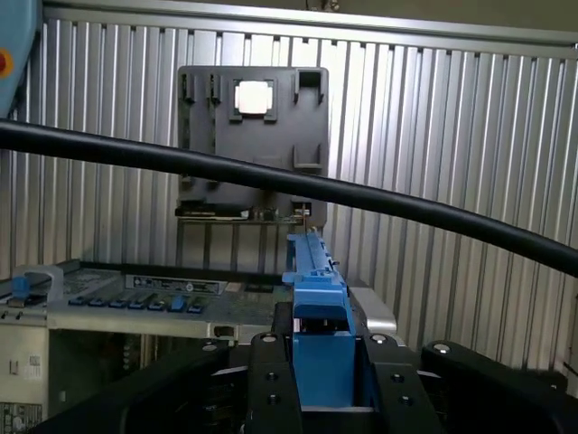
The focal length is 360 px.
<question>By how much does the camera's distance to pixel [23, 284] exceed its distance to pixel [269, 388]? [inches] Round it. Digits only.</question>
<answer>10</answer>
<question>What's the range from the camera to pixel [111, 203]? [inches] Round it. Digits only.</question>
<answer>20</answer>
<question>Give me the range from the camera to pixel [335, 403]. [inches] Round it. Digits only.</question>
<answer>5</answer>
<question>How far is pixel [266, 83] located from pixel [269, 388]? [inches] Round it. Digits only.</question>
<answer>18</answer>
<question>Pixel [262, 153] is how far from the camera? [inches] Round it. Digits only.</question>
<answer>19</answer>
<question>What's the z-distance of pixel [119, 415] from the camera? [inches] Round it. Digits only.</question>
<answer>3</answer>
